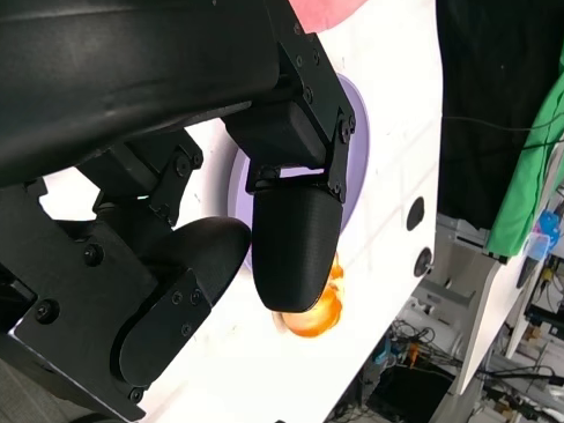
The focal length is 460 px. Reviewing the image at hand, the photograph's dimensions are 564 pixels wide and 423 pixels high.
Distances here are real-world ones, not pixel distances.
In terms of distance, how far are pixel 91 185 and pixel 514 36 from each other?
790 millimetres

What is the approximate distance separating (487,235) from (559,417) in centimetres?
161.7

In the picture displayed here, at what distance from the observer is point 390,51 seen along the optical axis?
1.652 ft

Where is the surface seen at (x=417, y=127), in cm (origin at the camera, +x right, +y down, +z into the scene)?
(18.7, -11.6, 62.8)

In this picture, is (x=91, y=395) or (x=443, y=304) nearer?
(x=91, y=395)

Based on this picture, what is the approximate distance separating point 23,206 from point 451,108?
96.9cm

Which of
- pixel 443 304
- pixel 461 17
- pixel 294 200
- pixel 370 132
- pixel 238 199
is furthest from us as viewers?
pixel 443 304

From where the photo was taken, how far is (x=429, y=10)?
542 mm

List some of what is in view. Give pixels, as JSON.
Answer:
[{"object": "plate", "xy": [362, 123]}]

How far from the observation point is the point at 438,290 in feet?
4.535

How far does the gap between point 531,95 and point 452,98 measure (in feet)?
0.469

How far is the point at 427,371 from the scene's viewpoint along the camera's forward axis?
8.173ft

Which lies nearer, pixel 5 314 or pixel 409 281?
pixel 5 314

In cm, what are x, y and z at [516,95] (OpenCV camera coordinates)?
(44.2, -22.0, 85.4)

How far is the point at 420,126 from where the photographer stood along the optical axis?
63.4cm

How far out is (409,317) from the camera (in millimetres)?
2507

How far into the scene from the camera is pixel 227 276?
0.125m

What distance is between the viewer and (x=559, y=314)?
7.678 feet
